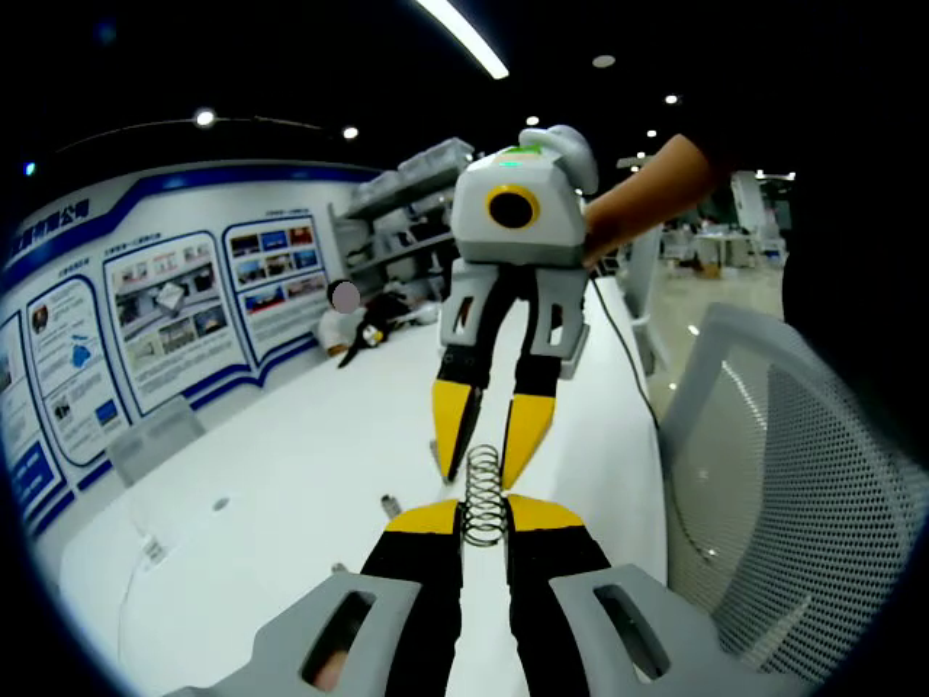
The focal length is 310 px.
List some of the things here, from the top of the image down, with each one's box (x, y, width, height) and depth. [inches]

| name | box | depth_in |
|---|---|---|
| white storage box | [398, 138, 75, 45] | 80.4 |
| white storage box | [369, 171, 33, 29] | 92.9 |
| white storage box | [350, 182, 22, 27] | 99.1 |
| white storage box | [373, 208, 38, 26] | 131.3 |
| gray chair | [620, 227, 49, 148] | 40.8 |
| small metal cylinder | [380, 495, 22, 25] | 9.5 |

